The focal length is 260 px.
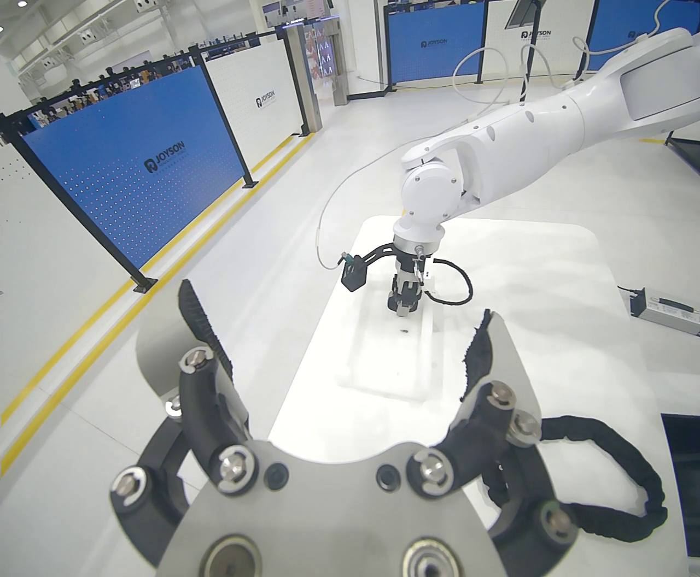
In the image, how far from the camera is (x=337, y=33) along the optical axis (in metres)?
3.707

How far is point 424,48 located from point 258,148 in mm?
3325

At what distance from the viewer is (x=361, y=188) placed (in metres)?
2.286

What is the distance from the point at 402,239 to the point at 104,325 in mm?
2111

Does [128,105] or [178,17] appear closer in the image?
[128,105]

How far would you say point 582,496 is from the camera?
0.312 metres

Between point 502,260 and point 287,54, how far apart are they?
381.6cm

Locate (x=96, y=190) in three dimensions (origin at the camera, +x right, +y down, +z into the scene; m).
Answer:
(-1.465, -0.629, 1.517)

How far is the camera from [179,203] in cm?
206.5

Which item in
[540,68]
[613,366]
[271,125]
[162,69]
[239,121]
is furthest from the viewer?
[540,68]

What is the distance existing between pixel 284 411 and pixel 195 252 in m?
1.985

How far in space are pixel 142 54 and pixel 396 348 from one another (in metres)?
6.080

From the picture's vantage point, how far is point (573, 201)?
1686 mm

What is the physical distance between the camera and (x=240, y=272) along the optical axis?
178.9cm

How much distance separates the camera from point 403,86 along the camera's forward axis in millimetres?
4359

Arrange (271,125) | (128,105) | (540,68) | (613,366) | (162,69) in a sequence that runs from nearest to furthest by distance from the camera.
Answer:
1. (613,366)
2. (128,105)
3. (162,69)
4. (271,125)
5. (540,68)

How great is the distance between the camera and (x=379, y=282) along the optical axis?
61.9cm

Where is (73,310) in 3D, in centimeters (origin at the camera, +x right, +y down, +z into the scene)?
(-170.3, 10.9, 160.1)

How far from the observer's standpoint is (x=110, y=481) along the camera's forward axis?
0.999 metres

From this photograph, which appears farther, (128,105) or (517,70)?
(517,70)

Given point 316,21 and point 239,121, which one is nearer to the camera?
point 239,121

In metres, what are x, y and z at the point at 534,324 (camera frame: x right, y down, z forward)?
(0.383, 0.061, 0.491)

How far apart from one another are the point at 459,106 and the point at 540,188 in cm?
214.5
